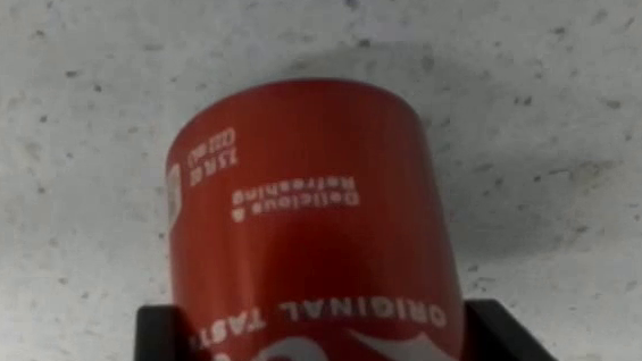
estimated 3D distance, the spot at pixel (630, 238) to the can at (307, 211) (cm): 11.0
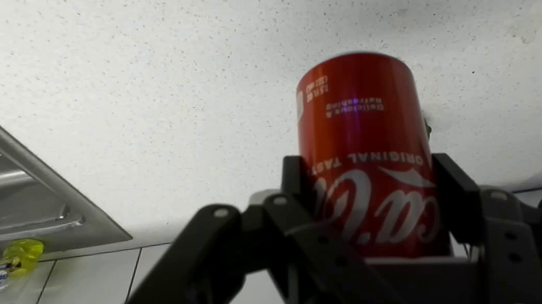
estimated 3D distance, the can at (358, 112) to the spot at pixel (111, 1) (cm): 33.8
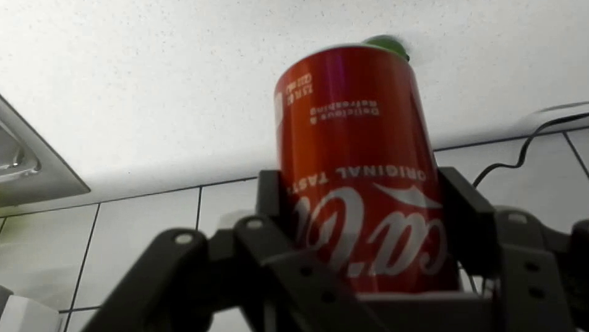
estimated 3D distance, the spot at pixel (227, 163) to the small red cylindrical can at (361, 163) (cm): 62.8
